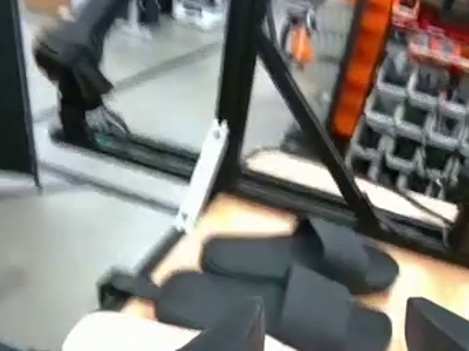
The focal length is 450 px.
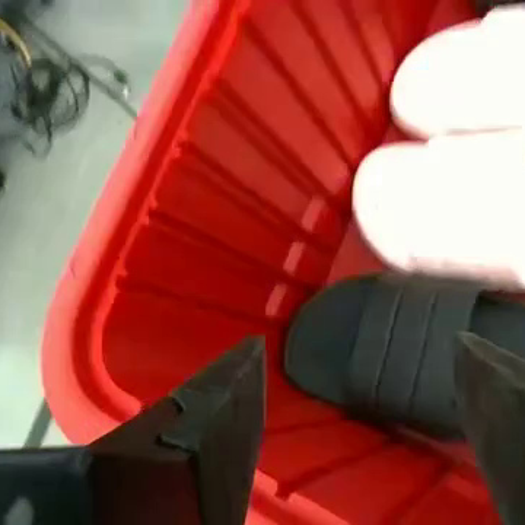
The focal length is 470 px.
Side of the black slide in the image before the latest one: right.
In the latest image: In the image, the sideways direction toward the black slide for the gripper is right.
